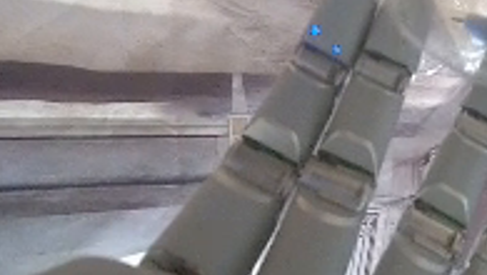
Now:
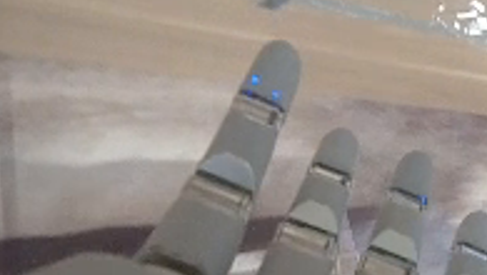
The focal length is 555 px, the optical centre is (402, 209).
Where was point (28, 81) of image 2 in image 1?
out of view
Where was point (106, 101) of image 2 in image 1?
out of view
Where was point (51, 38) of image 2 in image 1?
out of view
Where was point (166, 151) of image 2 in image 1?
out of view
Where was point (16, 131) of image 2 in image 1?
out of view
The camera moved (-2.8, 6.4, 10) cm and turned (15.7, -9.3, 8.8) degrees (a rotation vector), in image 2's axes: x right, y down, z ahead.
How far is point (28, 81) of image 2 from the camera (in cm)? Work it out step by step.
Match in image 1: out of view, so can't triangulate
Estimated depth ≈ 49.2 cm
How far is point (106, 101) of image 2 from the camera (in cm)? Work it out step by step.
Match in image 1: out of view, so can't triangulate
Estimated depth ≈ 52.3 cm
